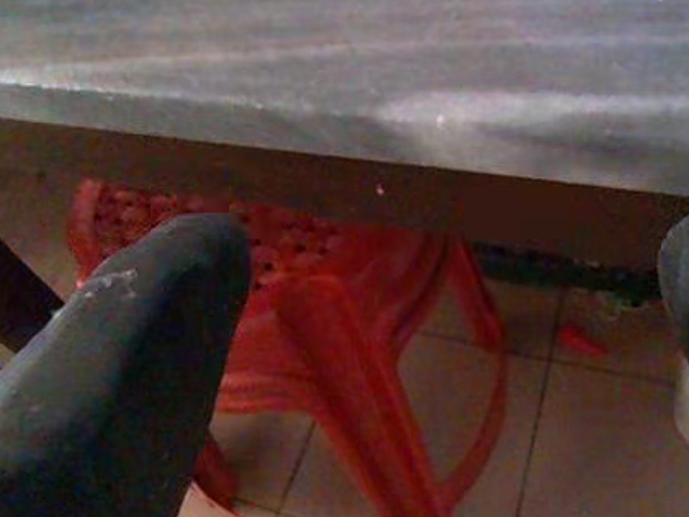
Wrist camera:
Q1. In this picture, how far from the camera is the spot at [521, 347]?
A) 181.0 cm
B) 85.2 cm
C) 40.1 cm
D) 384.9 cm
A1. B) 85.2 cm

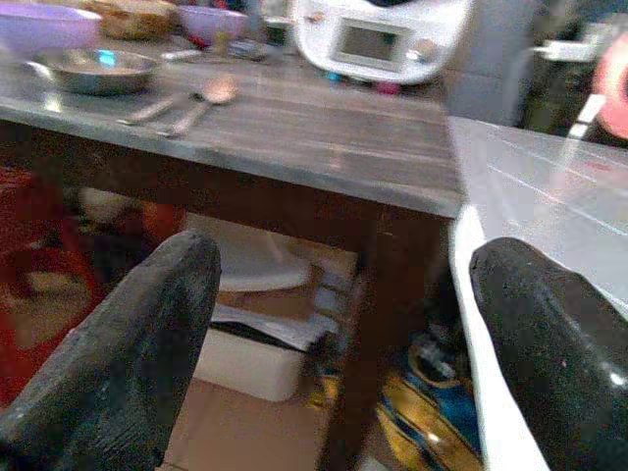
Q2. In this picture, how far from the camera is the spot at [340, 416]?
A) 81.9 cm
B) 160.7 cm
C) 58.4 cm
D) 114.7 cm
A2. C) 58.4 cm

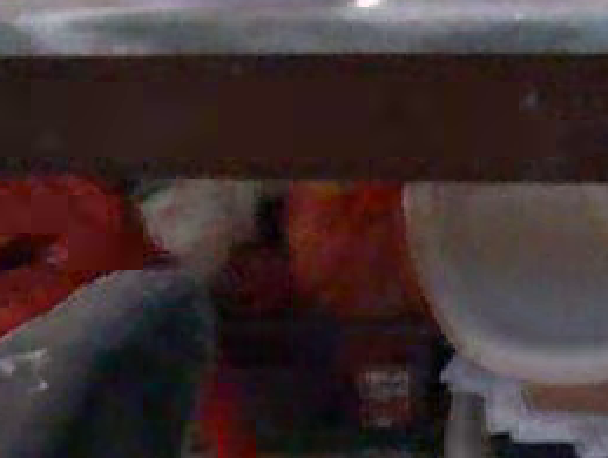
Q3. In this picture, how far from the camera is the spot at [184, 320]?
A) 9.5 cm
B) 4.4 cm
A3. A) 9.5 cm

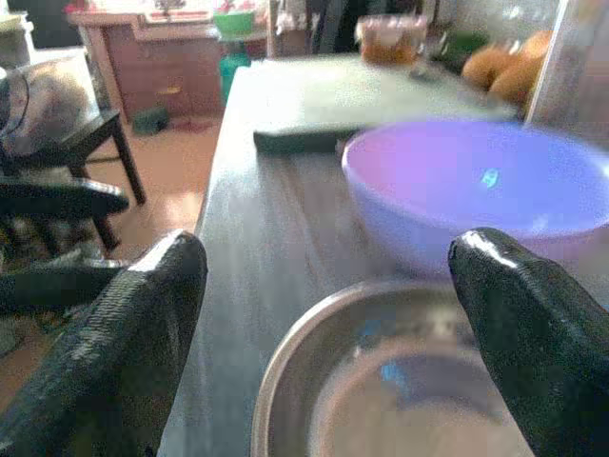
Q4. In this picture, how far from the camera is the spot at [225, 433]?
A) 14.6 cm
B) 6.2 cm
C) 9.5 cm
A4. A) 14.6 cm

